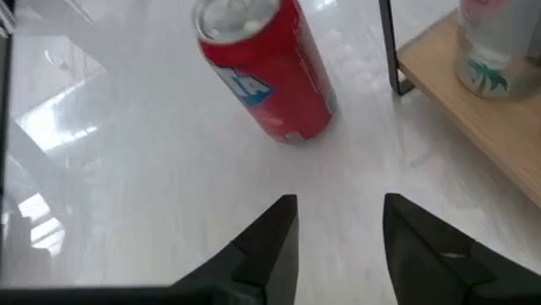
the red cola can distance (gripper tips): 4.9 inches
